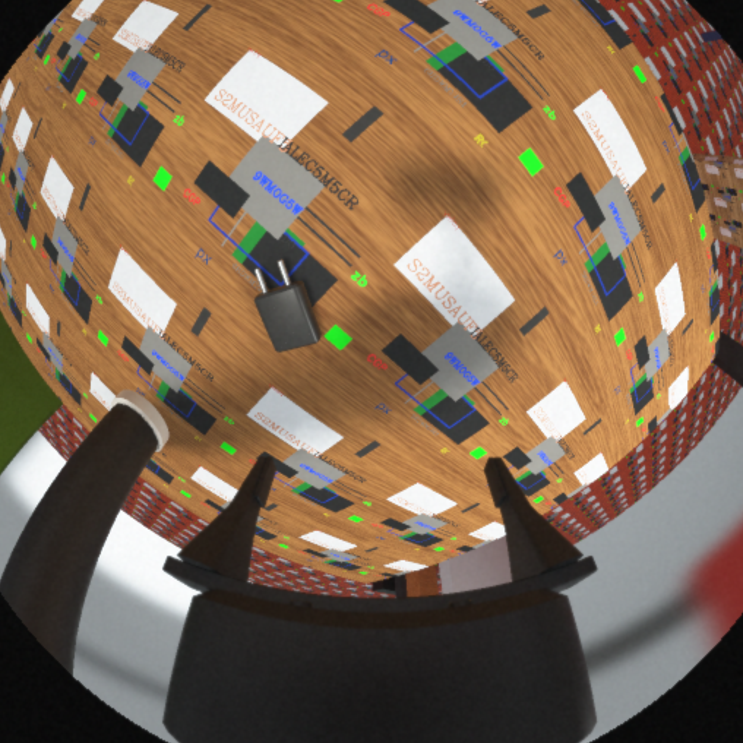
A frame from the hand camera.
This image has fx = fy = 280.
Measured at the fingertips, my distance to the charger at <287, 313> is 13cm.
Depth aside, aligning with the point at <199, 114> needs a move of 14cm to the left and 18cm up.
With the gripper as reference, the point at <252, 122> sits to the left.
To face the point at <667, 283> head-on, the hand should translate 32cm to the right and 6cm up.
The point at <252, 122> lies at roughly 15cm from the camera.
Projected onto the approach axis, the distance from the fingertips to the point at <199, 114> comes to 13cm.
Relative to where the jaws point in the wrist view, the point at <252, 122> is 16cm up.
